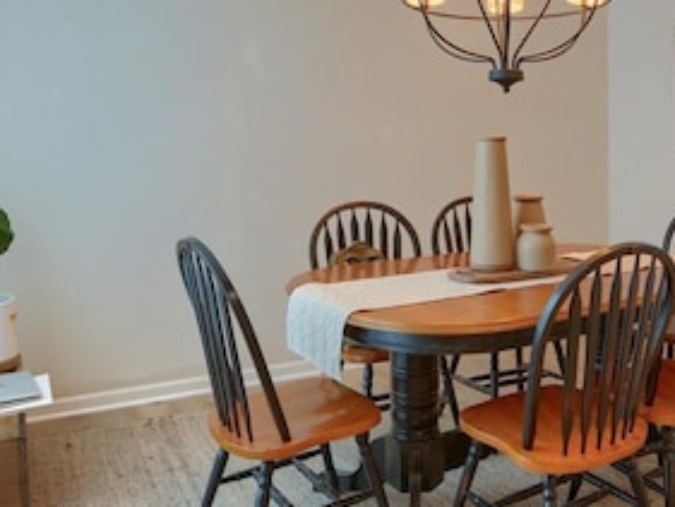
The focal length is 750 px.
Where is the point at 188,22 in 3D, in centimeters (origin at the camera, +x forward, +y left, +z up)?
(357, 69, 109)

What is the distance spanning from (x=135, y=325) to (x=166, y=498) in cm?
105

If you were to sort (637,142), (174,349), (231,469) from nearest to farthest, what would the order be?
(231,469) → (174,349) → (637,142)

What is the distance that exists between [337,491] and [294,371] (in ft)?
5.44

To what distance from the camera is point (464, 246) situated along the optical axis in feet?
12.2

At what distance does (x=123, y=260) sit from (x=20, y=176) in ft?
1.84

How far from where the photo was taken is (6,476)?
2655mm

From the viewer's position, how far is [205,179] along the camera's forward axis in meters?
3.71

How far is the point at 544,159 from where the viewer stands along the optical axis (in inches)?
177

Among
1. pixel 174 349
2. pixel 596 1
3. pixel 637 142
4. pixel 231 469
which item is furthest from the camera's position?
pixel 637 142

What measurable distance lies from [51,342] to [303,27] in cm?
184

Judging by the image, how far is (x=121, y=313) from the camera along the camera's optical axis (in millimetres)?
3652

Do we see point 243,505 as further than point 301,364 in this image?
No

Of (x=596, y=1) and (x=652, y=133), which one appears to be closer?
(x=596, y=1)

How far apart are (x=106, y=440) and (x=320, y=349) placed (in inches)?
57.9

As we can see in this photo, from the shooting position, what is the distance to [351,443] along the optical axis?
3.27 metres

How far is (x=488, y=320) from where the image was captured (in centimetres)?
201

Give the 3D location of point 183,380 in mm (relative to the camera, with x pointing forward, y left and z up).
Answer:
(3793, 691, -572)

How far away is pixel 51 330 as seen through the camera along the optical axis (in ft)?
11.6

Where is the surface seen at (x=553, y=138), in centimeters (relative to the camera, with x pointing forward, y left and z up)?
(451, -135, 72)

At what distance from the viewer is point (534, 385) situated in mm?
1868

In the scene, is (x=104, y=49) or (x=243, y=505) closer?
(x=243, y=505)

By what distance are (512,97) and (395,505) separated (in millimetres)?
2602
